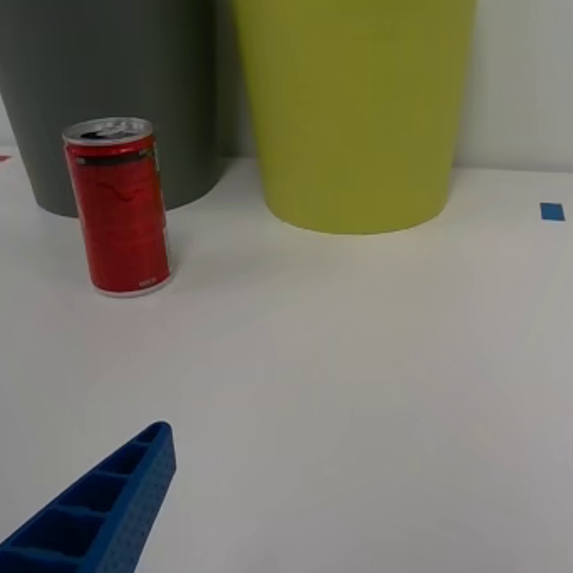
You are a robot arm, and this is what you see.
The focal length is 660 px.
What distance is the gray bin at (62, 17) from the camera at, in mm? 450 mm
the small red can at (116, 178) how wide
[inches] 1.9 in
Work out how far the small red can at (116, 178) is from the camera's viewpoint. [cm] 38.4 cm
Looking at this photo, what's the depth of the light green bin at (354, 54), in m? 0.445 m
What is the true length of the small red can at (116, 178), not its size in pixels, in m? 0.111 m
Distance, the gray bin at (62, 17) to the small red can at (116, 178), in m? 0.150 m
